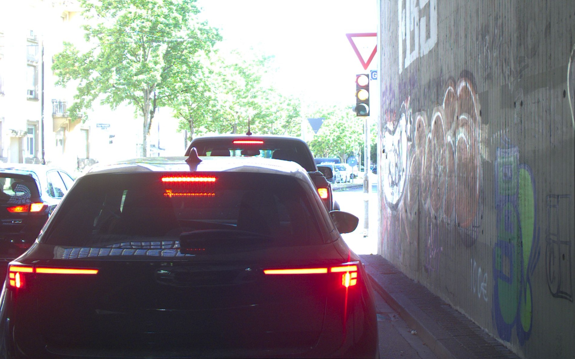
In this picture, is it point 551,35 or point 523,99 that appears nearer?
point 551,35

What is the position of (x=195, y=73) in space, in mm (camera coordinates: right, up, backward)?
(-5253, 5931, -60002)

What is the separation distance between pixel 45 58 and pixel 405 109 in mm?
49052

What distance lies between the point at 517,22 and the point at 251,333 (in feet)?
13.8

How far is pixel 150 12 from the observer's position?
53.1 m

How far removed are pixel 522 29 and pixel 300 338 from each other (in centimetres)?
401

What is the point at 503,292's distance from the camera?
8.12 meters

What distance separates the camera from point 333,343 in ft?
14.6

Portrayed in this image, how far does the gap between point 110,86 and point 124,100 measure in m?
4.84

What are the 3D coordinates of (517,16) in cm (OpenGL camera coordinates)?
(172, 117, -762)

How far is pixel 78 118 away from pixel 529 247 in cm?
5879

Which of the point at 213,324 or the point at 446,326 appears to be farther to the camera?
the point at 446,326

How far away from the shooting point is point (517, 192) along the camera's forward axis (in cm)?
764

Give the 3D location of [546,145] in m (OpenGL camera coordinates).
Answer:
(1.74, 0.20, -6.86)

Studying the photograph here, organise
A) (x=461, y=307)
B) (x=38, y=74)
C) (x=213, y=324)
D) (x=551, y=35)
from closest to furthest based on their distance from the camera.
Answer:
(x=213, y=324), (x=551, y=35), (x=461, y=307), (x=38, y=74)

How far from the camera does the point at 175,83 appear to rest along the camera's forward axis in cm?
6014

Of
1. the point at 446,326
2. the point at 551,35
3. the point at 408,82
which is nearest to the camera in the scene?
the point at 551,35

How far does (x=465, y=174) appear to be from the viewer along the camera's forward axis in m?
9.75

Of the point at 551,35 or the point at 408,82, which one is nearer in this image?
the point at 551,35

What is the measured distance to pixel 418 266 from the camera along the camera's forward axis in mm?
12584

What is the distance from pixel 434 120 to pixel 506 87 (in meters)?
3.37

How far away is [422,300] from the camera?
10803 millimetres

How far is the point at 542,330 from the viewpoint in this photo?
699cm
